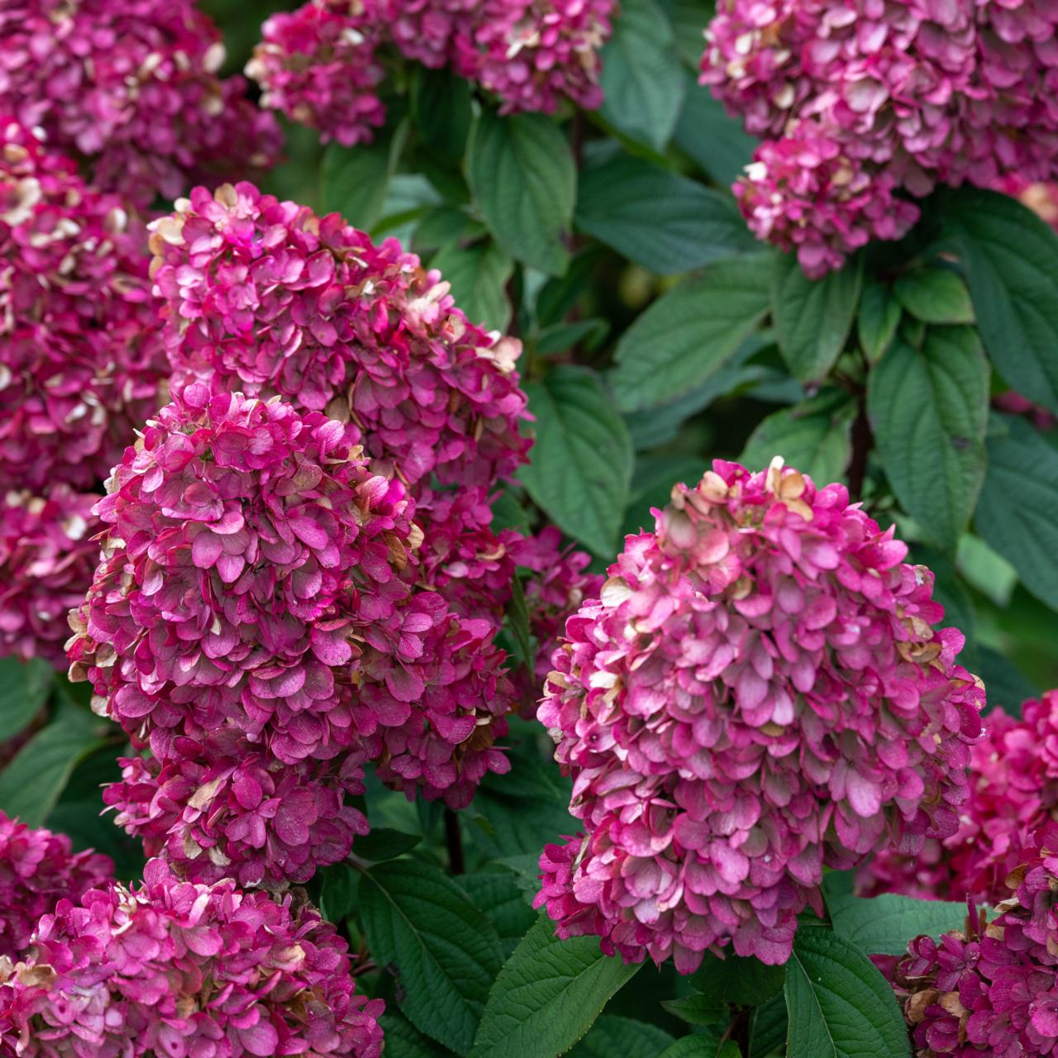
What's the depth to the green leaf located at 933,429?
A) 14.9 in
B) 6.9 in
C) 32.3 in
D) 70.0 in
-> C)
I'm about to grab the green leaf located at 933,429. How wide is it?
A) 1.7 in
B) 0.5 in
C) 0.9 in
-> A)
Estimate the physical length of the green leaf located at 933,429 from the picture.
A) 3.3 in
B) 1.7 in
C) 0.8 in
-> A)
